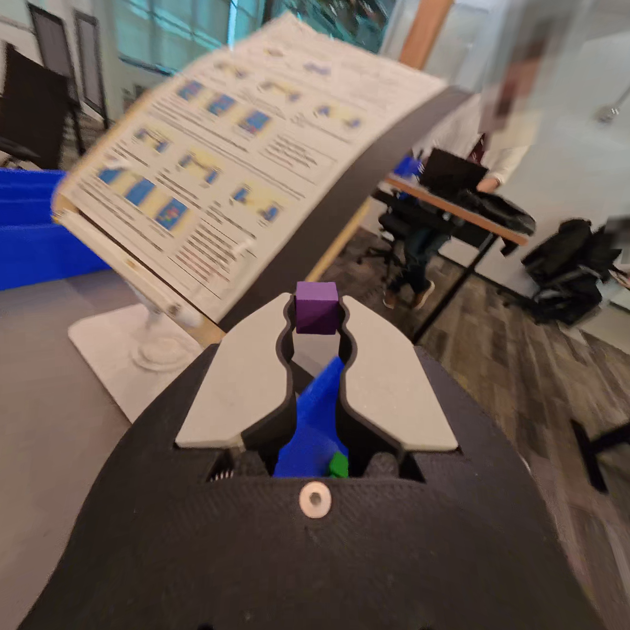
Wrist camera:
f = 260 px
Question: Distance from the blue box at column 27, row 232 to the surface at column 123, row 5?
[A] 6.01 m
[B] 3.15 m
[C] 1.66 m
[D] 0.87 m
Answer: A

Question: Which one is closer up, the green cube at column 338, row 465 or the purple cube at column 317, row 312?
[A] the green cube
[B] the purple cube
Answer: B

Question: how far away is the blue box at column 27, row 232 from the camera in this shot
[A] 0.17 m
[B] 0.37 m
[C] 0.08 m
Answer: B

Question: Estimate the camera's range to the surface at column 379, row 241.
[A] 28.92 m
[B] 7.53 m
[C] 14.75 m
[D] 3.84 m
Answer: D

